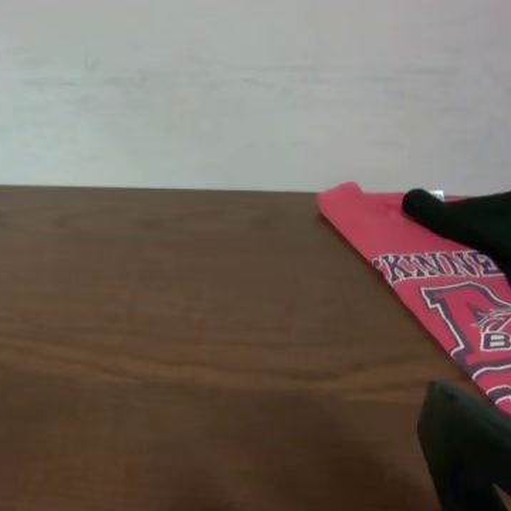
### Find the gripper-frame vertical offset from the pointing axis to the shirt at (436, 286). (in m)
0.122 meters down

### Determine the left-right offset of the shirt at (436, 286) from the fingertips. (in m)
0.214 meters right

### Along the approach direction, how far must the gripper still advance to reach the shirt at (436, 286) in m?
0.284 meters

